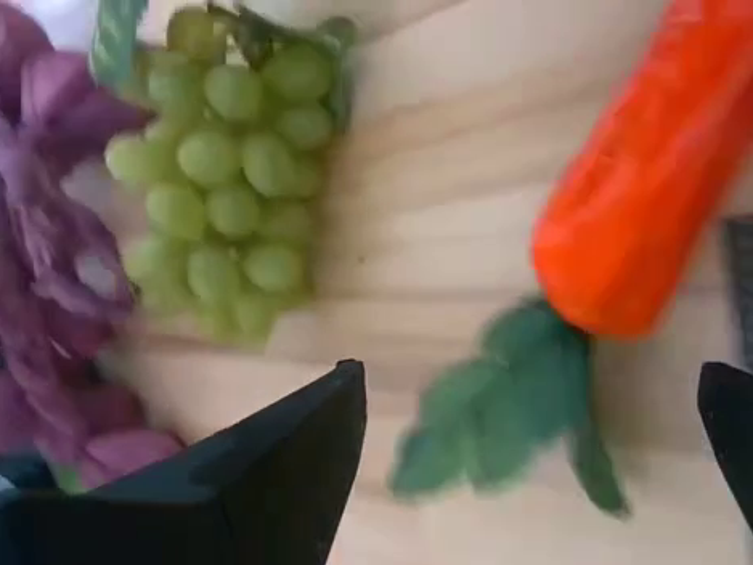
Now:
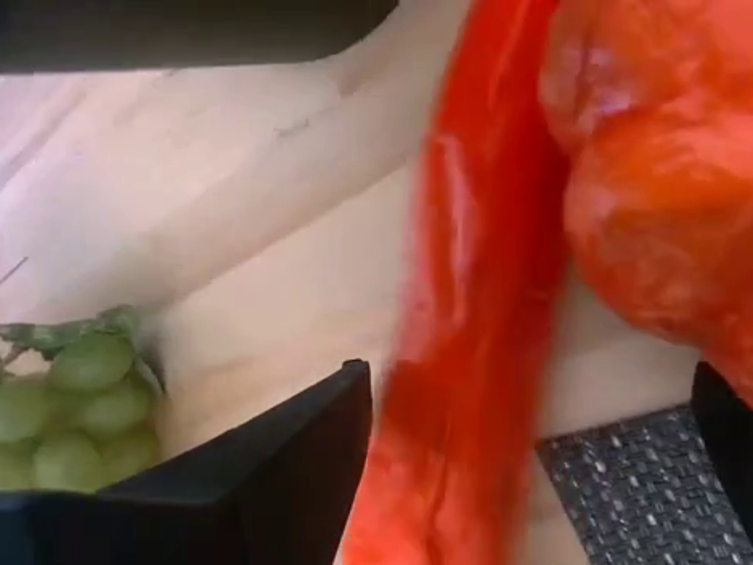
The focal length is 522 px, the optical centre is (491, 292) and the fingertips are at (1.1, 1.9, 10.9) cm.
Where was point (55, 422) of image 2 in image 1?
[262, 118]
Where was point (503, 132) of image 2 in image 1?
out of view
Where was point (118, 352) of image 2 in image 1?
[325, 67]
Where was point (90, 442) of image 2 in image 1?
[286, 146]
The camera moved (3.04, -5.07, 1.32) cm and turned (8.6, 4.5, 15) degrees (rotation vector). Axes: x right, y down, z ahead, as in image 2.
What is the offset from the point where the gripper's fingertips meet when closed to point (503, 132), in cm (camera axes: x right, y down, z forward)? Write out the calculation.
In image 1: out of view, so can't triangulate
Depth by eye: about 9.9 cm
Right of the camera = (x - centre x) * depth / focal length = (503 - 491) * 9.9 / 522 = 0.2 cm
Down from the camera = (y - centre y) * depth / focal length = (132 - 292) * 9.9 / 522 = -3.0 cm
Offset = (right, down, depth) - fingertips = (0.2, -3.0, 9.9) - (1.1, 1.9, 10.9) = (-0.9, -4.9, -1.0) cm
Between the fingers? no
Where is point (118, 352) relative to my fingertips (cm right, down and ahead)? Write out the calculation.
In image 1: (325, 67)
Lens distortion: small
Corrected for the turn = (325, 67) rotated by (-8.6, -4.5, -15) degrees = (245, 203)
Parallax in y = 203 - 352 = -149 px
Pixels from centre = 203 - 292 = -89 px
Depth = (focal length * move down - pixels from centre * move ahead) / parallax = (522 * (-5.07) - (-89) * 1.32) / (-149) = (-2646.54 - (-117.48)) / (-149) = -2529.06 / (-149) = 17.0 cm
Right of the camera: about -12.3 cm
Down from the camera: about 2.0 cm
Offset = (right, down, depth) - fingertips = (-12.3, 2.0, 17.0) - (1.1, 1.9, 10.9) = (-13.4, 0.1, 6.1) cm
Between the fingers? no
